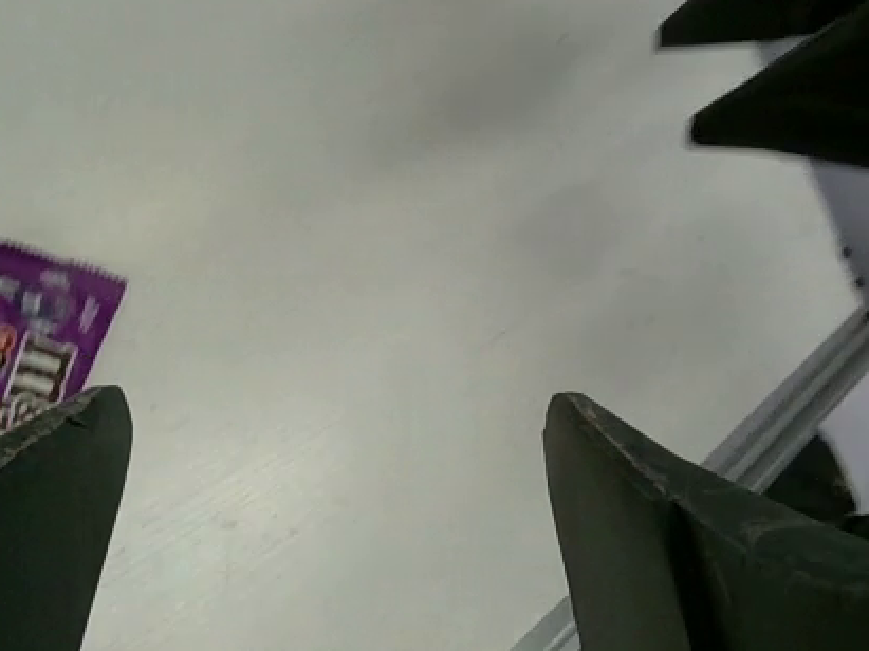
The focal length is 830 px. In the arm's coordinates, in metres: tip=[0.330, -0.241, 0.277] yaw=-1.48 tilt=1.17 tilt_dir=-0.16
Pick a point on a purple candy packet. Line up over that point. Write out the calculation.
Purple candy packet: pixel (43, 309)
Spot straight below the gripper: (60, 462)
Offset right in the image ≈ -0.015 m
Offset up in the image ≈ 0.064 m
Image right, in the arm's axes = (cos(yaw), sin(yaw)) = (cos(-1.48), sin(-1.48)) = (0.091, -0.996)
Image up, in the arm's axes = (-sin(yaw), cos(yaw)) = (0.996, 0.091)
Move = offset right × image right + offset up × image up = -0.015 × (0.091, -0.996) + 0.064 × (0.996, 0.091) = (0.062, 0.021) m
Target = tip + move = (0.330, -0.241) + (0.062, 0.021) = (0.392, -0.220) m
Length of the move = √(0.062² + 0.021²) = 0.065 m
Lined up before the move (within 0.02 m)? 0.065 ≥ 0.02, so no
